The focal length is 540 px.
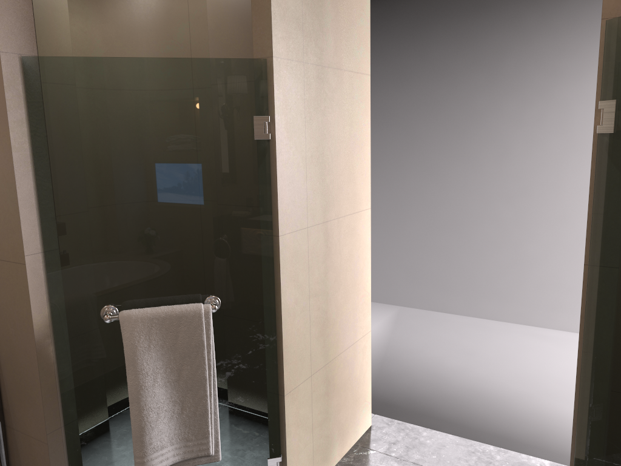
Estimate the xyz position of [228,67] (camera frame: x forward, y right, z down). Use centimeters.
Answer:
(530, -81, -163)

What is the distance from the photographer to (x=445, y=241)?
14.8 feet

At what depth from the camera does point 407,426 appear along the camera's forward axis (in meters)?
2.84

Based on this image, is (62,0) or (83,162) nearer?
(62,0)

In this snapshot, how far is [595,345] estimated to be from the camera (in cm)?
387

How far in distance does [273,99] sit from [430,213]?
2.89 meters

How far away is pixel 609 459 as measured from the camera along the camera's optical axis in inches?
151

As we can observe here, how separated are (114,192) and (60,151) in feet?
1.85

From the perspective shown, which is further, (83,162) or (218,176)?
(218,176)

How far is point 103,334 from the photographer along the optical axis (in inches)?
179

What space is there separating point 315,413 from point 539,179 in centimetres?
270

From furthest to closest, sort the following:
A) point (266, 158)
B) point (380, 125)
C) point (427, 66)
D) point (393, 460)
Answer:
point (266, 158)
point (380, 125)
point (427, 66)
point (393, 460)

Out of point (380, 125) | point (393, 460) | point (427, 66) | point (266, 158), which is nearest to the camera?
point (393, 460)

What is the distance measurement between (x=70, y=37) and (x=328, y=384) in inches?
81.6

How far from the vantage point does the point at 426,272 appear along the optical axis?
4640 millimetres

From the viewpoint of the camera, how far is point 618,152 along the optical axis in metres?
4.01

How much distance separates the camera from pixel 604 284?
12.9ft

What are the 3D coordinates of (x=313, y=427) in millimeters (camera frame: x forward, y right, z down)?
(2314, 14, 836)

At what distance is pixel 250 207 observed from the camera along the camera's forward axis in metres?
5.27

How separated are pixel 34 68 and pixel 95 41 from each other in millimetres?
1622

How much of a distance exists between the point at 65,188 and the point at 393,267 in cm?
289

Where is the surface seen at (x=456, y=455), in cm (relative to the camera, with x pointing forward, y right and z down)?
(257, 70, 107)

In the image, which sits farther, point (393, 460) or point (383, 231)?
point (383, 231)
